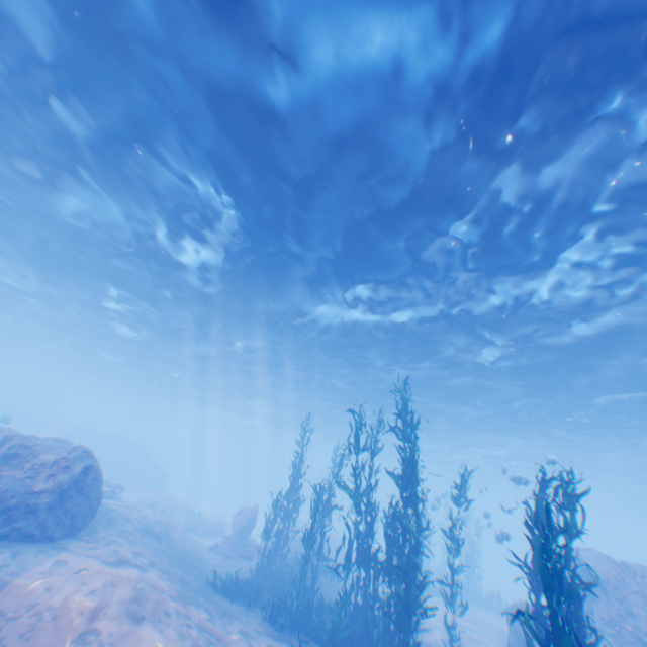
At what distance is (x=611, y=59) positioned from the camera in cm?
679

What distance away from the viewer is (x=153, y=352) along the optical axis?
30312 millimetres

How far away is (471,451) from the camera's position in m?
36.1

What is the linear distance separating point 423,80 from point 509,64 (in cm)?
183

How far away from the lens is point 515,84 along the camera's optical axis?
750 centimetres

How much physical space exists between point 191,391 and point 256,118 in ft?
122

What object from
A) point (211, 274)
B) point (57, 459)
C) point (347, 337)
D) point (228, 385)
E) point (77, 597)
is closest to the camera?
point (77, 597)

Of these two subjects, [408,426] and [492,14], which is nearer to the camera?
[492,14]

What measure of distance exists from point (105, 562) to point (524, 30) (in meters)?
16.3

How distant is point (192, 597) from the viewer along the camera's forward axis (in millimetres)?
9539

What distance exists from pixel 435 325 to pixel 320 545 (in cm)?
1116

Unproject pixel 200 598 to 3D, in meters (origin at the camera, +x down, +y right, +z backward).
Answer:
(8.52, -3.80, -10.00)

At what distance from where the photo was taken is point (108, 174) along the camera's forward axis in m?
12.6

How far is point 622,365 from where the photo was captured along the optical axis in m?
16.0

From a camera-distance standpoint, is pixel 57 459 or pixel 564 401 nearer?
pixel 57 459

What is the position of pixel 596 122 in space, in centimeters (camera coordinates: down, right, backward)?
(-483, 658, -779)

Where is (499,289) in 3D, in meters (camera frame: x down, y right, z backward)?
(-1.40, 7.28, -13.34)

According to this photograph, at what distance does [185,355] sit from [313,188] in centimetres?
2288

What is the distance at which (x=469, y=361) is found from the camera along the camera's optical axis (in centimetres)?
1897

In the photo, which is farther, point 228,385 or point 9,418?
point 228,385

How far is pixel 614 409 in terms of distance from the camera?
798 inches

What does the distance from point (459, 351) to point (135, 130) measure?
695 inches

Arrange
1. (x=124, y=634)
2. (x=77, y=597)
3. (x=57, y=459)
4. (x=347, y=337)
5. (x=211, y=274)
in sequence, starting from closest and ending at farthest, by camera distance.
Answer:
(x=124, y=634)
(x=77, y=597)
(x=57, y=459)
(x=211, y=274)
(x=347, y=337)
